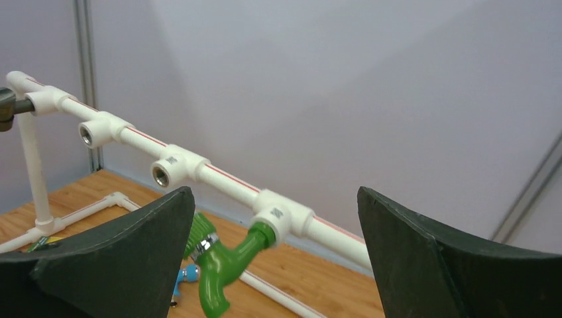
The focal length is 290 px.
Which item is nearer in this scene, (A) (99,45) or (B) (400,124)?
(B) (400,124)

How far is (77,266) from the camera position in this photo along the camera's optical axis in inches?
2.42

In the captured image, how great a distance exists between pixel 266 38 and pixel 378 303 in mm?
707

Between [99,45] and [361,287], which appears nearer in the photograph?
[361,287]

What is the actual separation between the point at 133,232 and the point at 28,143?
0.681 meters

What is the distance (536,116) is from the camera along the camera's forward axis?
0.556 meters

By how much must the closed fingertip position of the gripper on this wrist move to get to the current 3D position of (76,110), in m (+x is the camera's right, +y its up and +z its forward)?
(-0.313, 0.091, 0.295)

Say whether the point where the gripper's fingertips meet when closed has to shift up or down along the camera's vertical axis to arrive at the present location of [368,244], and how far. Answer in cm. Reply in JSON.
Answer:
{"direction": "down", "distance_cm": 2.2}

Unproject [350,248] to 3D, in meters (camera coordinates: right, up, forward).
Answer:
(0.072, -0.090, 0.280)

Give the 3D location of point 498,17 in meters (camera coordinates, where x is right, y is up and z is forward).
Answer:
(0.411, 0.261, 0.524)

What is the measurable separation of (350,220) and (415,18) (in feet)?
1.649

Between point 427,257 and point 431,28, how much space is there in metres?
0.623

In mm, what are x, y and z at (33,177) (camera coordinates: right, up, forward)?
(-533, -43, 612)

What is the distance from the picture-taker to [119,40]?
813mm

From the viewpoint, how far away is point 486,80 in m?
0.562

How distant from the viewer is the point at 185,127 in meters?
0.845

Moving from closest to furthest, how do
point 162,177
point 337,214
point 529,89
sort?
point 162,177 → point 529,89 → point 337,214

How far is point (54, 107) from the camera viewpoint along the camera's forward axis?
0.452m

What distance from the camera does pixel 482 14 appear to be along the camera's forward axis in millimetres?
531

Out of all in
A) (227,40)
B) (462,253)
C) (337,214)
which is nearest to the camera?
(462,253)

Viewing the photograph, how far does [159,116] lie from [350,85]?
0.568 m

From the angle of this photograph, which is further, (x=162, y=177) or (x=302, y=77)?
(x=302, y=77)

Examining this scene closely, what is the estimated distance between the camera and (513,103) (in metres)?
0.561

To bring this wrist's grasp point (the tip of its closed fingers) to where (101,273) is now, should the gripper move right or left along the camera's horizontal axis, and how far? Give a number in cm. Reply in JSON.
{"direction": "left", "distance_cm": 3.8}

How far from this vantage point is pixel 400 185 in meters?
0.694

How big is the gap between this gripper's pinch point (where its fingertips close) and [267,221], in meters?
0.137

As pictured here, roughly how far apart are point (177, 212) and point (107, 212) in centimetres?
81.5
